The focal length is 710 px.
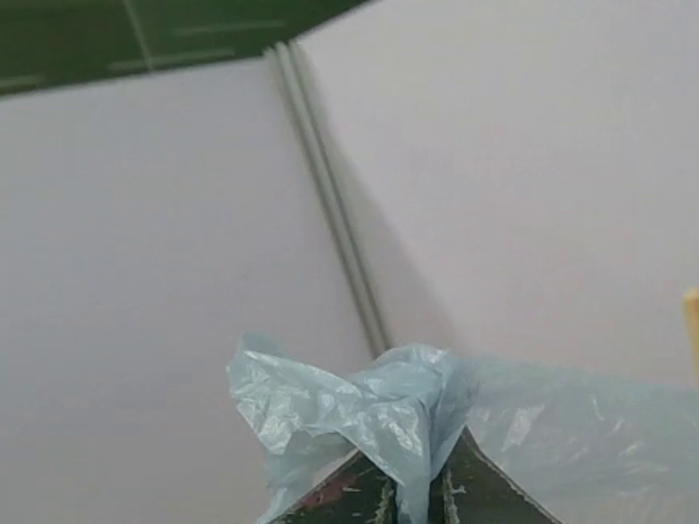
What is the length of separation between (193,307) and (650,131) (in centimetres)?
58.8

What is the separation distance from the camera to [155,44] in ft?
9.363

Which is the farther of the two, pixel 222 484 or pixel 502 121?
pixel 222 484

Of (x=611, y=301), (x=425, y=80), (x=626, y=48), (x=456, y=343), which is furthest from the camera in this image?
(x=456, y=343)

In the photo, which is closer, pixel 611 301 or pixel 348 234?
pixel 611 301

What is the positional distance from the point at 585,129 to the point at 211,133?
48.7cm

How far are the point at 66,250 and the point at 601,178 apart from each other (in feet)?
2.003

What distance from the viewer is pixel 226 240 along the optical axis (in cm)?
96.7

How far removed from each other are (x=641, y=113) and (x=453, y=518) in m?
0.709

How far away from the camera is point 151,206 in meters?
0.915

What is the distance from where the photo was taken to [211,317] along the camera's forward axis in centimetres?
94.3

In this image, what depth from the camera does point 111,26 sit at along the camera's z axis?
2.926m

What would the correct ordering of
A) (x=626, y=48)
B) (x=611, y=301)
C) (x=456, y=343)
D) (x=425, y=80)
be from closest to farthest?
(x=626, y=48), (x=611, y=301), (x=425, y=80), (x=456, y=343)

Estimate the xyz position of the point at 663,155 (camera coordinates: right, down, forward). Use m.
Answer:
(0.322, -0.110, 0.696)

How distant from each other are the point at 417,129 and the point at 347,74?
13.6cm

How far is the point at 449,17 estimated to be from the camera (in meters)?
0.837

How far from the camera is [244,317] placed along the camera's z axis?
0.972 metres

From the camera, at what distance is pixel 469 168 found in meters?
0.883

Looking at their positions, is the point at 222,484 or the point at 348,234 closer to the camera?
the point at 222,484

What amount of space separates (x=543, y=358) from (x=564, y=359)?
0.032 metres

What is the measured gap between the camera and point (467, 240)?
92.2 cm

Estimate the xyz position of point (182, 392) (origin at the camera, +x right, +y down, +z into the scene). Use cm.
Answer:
(-20.7, 16.5, 91.1)

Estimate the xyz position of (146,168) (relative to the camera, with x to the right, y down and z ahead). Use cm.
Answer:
(-24.6, -11.3, 91.7)
